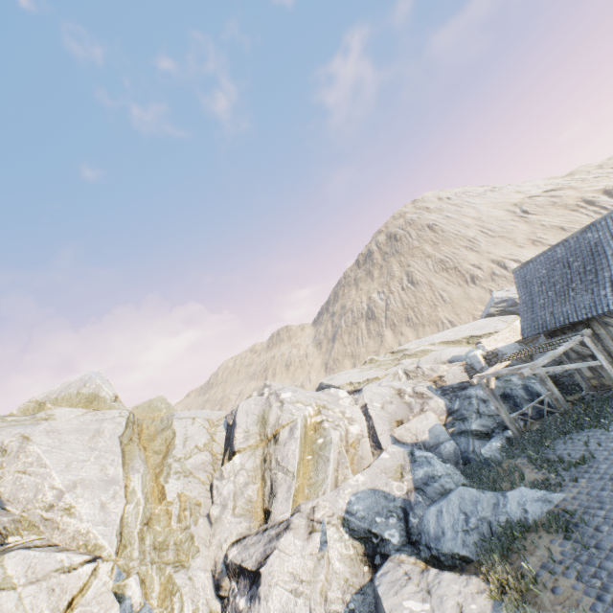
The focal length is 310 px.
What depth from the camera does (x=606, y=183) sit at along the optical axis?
212 ft

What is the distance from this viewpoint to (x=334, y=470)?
501 inches

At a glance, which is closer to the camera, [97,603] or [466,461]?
[97,603]

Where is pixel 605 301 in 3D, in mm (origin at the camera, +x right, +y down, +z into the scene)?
(11078, -195, 11344)

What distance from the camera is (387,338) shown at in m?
70.8

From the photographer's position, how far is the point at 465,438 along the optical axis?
1438cm

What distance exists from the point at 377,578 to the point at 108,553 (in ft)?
27.7

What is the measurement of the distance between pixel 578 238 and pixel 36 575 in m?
22.5

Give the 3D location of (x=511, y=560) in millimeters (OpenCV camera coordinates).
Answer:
(5027, 6223, 7500)

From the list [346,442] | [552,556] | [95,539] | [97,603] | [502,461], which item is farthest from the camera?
[346,442]

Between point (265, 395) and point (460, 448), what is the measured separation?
10255mm

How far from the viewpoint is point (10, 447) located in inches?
472

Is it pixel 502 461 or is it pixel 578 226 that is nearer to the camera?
pixel 502 461

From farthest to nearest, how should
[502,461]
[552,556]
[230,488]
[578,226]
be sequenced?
[578,226] > [230,488] > [502,461] > [552,556]

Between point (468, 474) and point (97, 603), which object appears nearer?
point (97, 603)

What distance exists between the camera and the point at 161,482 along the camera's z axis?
44.1 feet

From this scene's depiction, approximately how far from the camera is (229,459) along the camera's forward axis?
15.3m

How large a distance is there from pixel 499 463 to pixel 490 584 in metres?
6.12

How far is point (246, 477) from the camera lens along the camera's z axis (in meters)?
13.6

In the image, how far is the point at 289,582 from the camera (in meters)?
9.40

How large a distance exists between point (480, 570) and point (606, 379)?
8598 mm

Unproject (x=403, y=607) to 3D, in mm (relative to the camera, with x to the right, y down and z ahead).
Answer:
(2153, 6672, 6789)

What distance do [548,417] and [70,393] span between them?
23.5 meters
